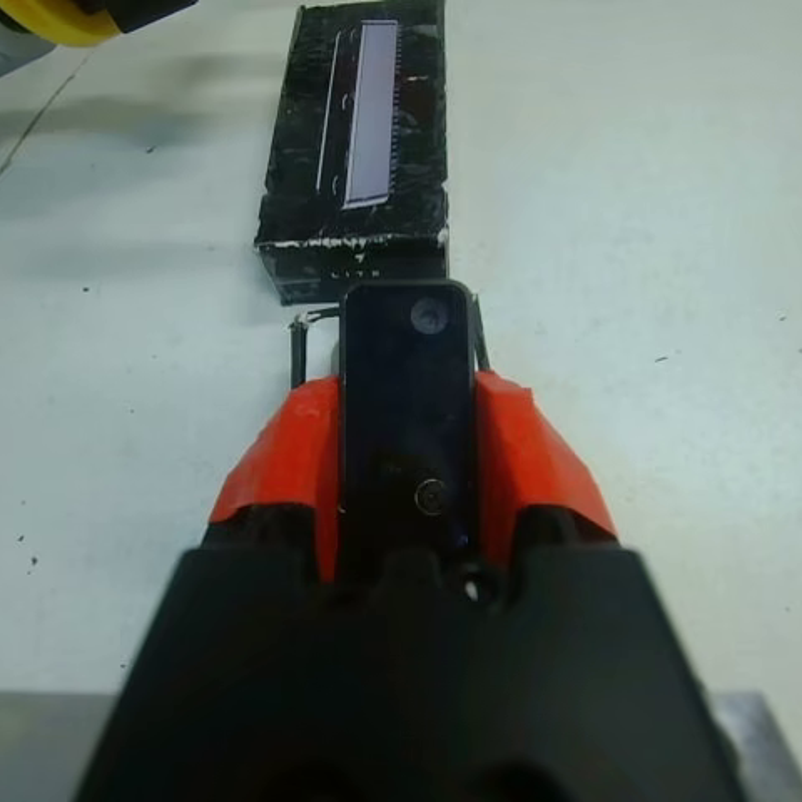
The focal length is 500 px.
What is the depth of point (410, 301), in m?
0.114
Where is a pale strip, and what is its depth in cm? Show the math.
Location: (373, 101)
Endpoints: (353, 112), (393, 115)
Apparent size = √((393 - 353)² + (115 - 112)²) = 40 px
True size ≈ 1.3 cm
Depth = focal length × true size / apparent size = 500 × 1.3 / 40 = 16.2 cm
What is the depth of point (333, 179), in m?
0.148
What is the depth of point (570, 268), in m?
0.156
